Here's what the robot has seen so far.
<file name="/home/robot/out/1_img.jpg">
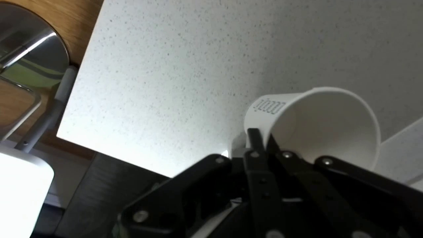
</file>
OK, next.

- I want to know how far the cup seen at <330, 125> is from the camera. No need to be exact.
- About 19cm.
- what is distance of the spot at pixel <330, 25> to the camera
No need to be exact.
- That's 39cm.
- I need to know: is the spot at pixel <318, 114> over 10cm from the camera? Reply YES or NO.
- YES
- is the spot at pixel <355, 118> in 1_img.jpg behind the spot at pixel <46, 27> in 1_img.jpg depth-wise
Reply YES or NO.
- NO
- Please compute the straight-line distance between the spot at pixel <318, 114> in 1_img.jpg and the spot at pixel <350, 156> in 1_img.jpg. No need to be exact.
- Looks like 4cm.
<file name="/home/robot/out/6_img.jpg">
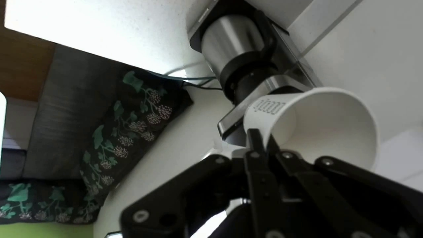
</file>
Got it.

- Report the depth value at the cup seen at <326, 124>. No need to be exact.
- That's 20cm.
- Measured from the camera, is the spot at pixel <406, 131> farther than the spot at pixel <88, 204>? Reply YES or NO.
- NO
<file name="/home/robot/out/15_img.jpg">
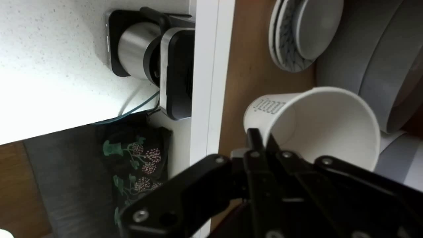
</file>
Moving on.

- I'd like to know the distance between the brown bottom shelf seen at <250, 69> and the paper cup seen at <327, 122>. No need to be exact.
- Around 8cm, point to point.
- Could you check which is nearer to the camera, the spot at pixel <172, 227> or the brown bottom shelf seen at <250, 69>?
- I'd say the spot at pixel <172, 227>.
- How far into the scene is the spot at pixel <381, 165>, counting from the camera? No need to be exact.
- The spot at pixel <381, 165> sits about 28cm away.
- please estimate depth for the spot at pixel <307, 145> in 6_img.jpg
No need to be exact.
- The camera is 23cm from the spot at pixel <307, 145> in 6_img.jpg.
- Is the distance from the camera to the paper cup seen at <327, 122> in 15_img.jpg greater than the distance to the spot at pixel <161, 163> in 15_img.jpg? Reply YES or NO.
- NO
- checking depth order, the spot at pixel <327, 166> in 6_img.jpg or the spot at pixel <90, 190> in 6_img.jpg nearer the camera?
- That would be the spot at pixel <327, 166> in 6_img.jpg.
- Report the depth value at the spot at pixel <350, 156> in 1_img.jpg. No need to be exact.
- I'd estimate 18cm.
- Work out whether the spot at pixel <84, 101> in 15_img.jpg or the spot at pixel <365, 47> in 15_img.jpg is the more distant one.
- That's the spot at pixel <84, 101> in 15_img.jpg.
